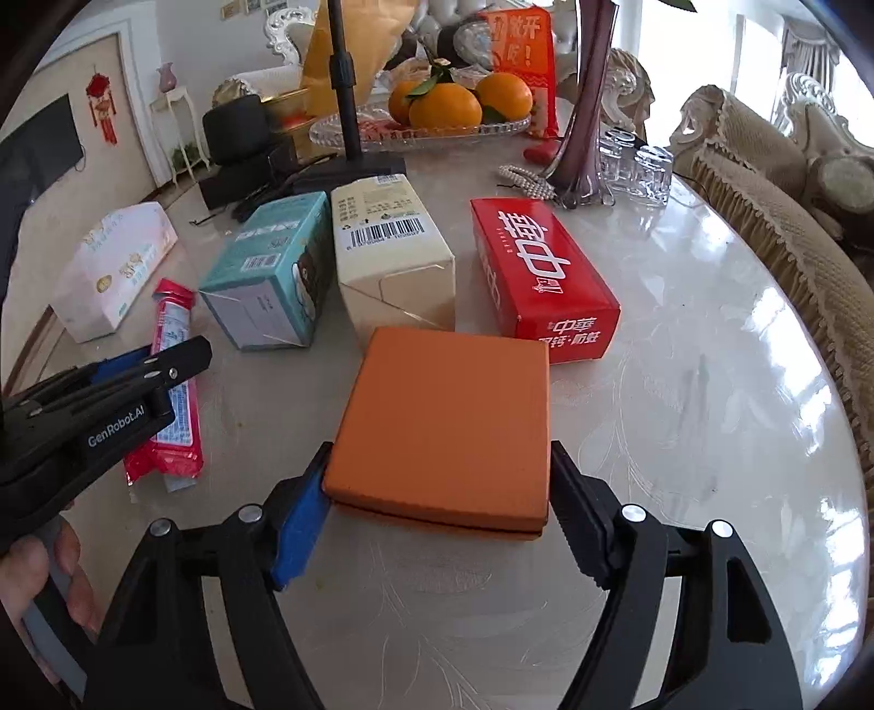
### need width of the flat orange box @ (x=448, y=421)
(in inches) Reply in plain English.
Side to side, the width of the flat orange box @ (x=448, y=421) is about 2.6in.

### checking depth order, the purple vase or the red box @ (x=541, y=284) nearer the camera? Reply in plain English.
In this photo, of the purple vase and the red box @ (x=541, y=284), the one closer to the camera is the red box.

